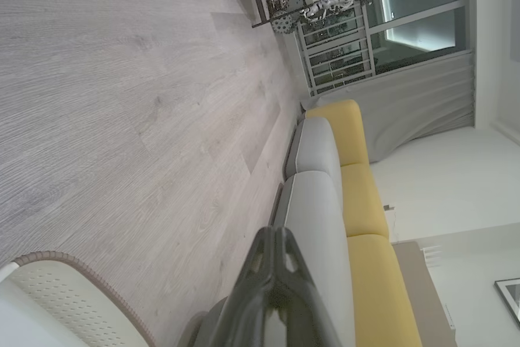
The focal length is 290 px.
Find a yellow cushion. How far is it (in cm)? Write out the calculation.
Pixel: (342, 112)
Edge pixels: (331, 104), (342, 165)
Apparent size = sqrt((342 - 331)^2 + (165 - 104)^2) = 62 px
Physical size: about 63.4 cm
Distance from the camera = focal length * physical size / apparent size = 290 * 63.4 / 62 = 296.5 cm
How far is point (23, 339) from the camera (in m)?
0.357
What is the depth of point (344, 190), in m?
2.575
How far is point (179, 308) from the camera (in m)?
0.741
